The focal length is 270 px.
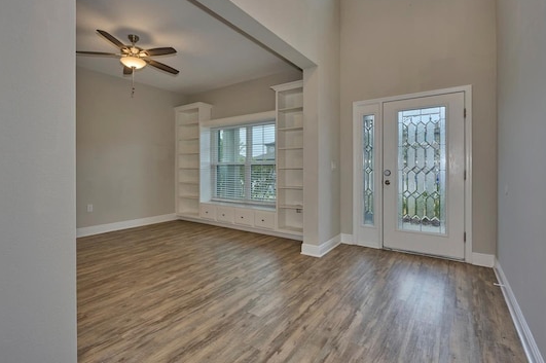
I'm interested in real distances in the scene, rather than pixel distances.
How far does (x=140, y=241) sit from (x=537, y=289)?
4312 millimetres

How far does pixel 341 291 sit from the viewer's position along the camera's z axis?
2578mm

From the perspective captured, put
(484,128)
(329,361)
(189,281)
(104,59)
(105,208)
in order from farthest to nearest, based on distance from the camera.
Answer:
(105,208) > (104,59) > (484,128) > (189,281) > (329,361)

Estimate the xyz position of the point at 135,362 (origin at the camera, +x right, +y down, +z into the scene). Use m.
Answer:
(-0.81, 1.05, 1.59)

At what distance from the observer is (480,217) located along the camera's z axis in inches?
131

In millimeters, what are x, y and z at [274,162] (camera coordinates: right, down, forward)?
(-1, -338, 4854)

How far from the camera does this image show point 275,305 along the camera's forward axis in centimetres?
228

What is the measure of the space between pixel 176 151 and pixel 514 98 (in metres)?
5.40

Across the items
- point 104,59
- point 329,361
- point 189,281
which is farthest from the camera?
point 104,59

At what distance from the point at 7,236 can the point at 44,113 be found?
533 mm

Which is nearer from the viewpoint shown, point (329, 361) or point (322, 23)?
point (329, 361)

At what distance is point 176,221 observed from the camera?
569cm

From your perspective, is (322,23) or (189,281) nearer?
(189,281)

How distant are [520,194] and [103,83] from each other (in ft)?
18.5

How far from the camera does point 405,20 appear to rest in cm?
365

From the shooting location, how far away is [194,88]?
5.56m

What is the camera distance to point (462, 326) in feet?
6.80

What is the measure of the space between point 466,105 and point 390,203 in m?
1.45

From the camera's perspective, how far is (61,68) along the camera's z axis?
1.18m

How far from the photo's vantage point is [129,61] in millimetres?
3102

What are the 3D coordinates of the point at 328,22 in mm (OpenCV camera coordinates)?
(752, -2205, 3741)

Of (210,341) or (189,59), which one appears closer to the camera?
(210,341)

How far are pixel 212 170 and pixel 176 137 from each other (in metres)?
1.12
